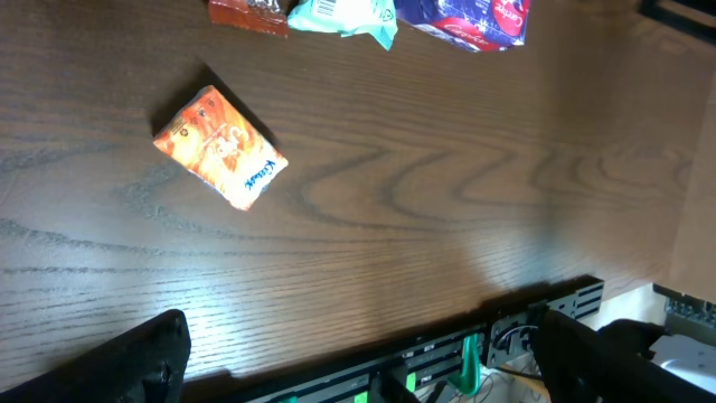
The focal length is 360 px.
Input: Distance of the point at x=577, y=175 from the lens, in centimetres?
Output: 54.5
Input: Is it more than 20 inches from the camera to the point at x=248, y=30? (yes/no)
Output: no
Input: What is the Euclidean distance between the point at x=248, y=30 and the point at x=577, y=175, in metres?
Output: 0.503
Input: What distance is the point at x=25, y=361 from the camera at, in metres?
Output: 0.228
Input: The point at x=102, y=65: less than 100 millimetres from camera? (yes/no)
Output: no
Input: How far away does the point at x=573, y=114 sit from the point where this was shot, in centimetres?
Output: 51.0
